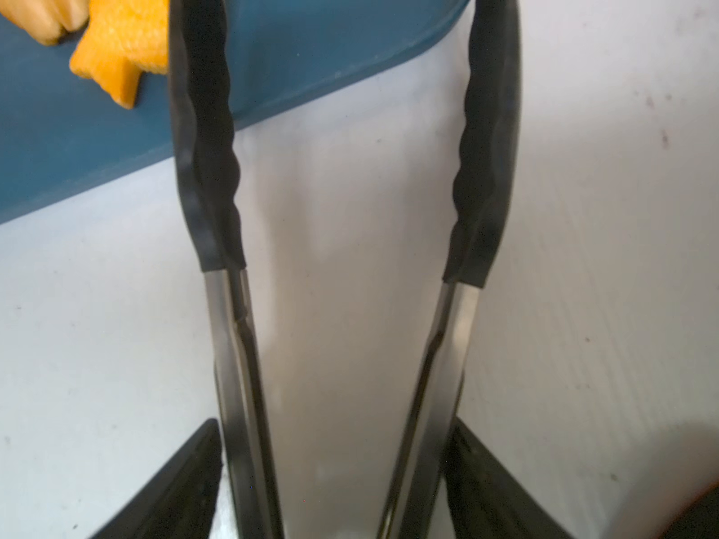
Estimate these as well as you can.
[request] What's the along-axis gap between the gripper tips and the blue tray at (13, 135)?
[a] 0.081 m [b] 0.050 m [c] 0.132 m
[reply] [a] 0.081 m
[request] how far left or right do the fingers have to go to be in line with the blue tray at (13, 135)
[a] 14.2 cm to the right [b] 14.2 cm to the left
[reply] [b] 14.2 cm to the left
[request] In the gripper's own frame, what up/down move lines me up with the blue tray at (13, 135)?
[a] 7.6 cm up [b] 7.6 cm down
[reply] [a] 7.6 cm up
